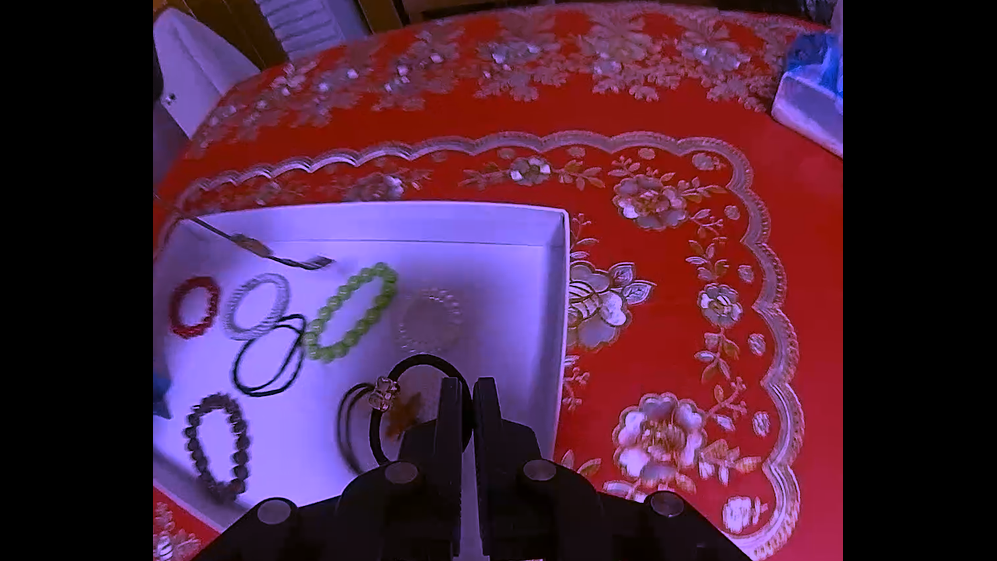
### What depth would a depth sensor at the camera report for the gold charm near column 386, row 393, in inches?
8.2 in.

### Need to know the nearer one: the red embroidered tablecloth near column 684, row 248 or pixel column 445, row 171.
The red embroidered tablecloth near column 684, row 248.

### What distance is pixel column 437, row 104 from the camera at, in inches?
13.4 in.

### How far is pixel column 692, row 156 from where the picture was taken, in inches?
10.4 in.

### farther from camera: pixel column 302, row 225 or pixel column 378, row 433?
Pixel column 302, row 225.

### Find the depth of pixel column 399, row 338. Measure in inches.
9.0 in.

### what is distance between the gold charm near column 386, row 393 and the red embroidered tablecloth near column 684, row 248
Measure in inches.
7.6 in.

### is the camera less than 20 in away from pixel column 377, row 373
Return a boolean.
True

